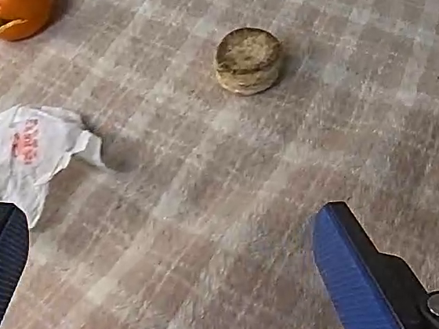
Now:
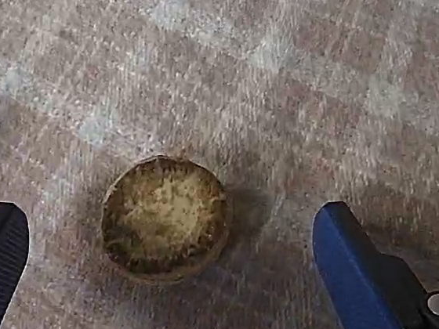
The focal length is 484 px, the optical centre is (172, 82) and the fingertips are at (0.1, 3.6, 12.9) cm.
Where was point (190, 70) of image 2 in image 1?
[253, 4]
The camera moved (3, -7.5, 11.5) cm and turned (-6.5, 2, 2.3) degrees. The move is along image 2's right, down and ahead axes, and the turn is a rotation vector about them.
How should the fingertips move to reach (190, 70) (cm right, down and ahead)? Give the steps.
Match in image 1: (253, 4)
Lens distortion: small
Without the rotation = (253, 4) rotated by (6.5, -2, -2.3) degrees = (233, -56)
Shift in y = -56 − 70 = -126 px
Pixels from centre = -56 − 82 = -138 px
Depth = (focal length × move down − pixels from centre × move ahead) / shift = (484 × (-7.5) − (-138) × 11.5) / (-126) = (-3630 − (-1587)) / (-126) = -2043 / (-126) = 16.2 cm
Right of the camera = (x − centre x) × depth / focal length = (190 − 172) × 16.2 / 484 = 0.6 cm
Down from the camera = (y − centre y) × depth / focal length = (70 − 82) × 16.2 / 484 = -0.4 cm
From the fingertips = (right, down, depth) − fingertips = (0.6, -0.4, 16.2) − (0.1, 3.6, 12.9) = (0.5, -4.0, 3.3) cm
Would the fingertips close on that exact spot? no
